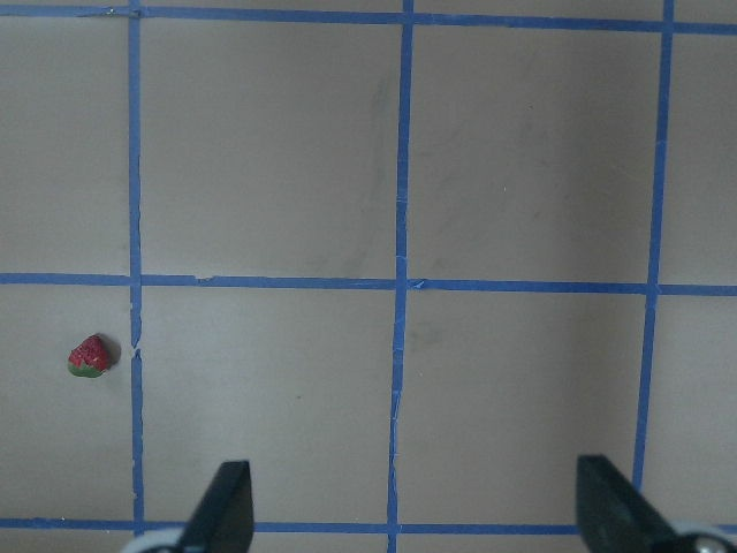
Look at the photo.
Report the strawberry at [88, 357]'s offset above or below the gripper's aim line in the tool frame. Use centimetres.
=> Down 4.4 cm
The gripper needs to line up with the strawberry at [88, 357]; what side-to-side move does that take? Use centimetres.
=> Left 26.4 cm
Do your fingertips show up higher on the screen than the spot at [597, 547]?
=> Yes
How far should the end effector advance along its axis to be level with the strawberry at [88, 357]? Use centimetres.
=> Around 30.5 cm
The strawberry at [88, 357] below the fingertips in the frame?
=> No
